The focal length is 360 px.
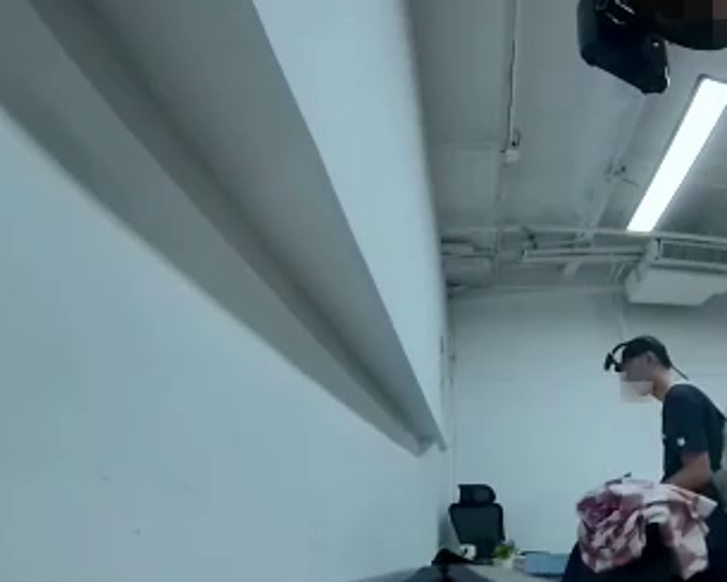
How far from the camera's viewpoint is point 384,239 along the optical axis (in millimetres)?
824

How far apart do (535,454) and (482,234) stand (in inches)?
73.40

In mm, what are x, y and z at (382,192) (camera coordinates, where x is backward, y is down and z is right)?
(-826, -224, 40)

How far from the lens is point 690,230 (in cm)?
254.8

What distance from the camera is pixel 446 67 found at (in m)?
1.840

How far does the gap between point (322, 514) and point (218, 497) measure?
0.385m

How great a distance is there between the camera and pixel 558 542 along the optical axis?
2075mm

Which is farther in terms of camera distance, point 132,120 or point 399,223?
point 399,223

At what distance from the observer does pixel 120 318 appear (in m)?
0.343

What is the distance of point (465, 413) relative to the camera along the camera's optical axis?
9.301 feet

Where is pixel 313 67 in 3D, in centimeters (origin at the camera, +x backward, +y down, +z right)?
(-45.1, -28.6, -6.9)

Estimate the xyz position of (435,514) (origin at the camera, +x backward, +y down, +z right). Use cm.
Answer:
(-216.9, 156.5, 47.4)

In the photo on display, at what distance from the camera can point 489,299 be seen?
3371 mm

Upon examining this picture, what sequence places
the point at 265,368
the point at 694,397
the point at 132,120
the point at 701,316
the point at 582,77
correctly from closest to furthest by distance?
the point at 132,120, the point at 265,368, the point at 694,397, the point at 582,77, the point at 701,316

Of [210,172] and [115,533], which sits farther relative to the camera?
[210,172]

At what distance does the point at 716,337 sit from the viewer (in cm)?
254.0

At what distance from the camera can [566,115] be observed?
79.35 inches

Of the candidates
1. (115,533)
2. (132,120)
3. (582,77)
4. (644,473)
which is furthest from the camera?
(644,473)

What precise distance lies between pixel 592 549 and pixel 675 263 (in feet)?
9.010

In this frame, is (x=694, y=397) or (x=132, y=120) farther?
(x=694, y=397)

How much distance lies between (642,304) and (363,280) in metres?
3.513

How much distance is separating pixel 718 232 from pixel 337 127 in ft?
12.486

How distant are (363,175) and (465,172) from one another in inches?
76.65
